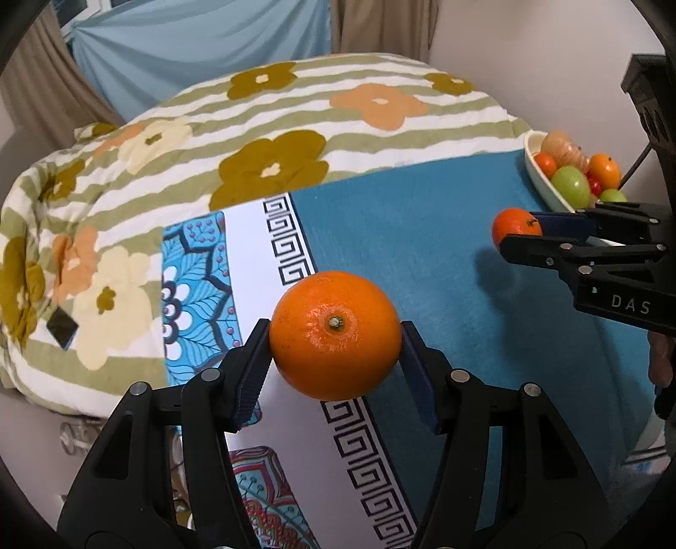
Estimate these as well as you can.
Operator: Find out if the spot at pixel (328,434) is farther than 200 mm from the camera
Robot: No
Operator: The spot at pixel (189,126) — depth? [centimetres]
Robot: ~64.1 cm
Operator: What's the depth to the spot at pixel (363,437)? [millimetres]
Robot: ~131 mm
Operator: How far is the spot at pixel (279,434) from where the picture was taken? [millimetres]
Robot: ~131 mm
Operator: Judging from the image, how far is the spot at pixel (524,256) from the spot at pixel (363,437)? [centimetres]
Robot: ~14.5 cm
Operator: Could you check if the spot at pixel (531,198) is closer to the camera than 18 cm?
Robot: No
